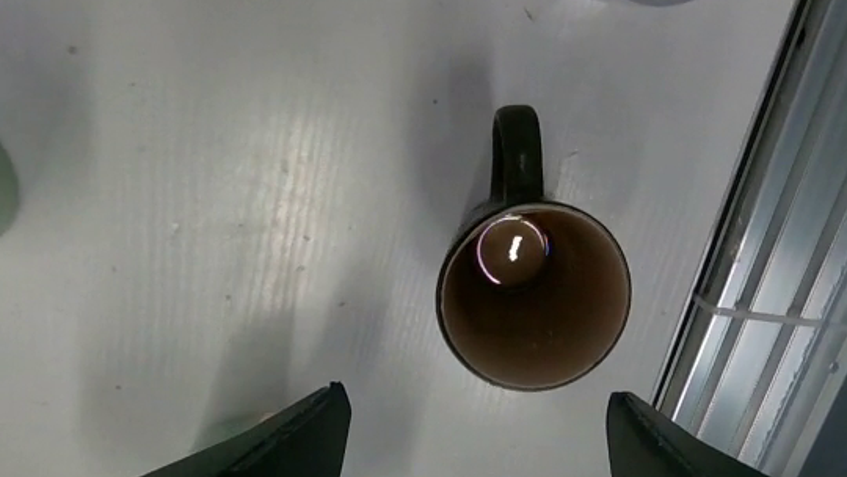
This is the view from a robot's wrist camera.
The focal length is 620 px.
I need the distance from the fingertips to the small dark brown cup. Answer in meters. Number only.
0.144
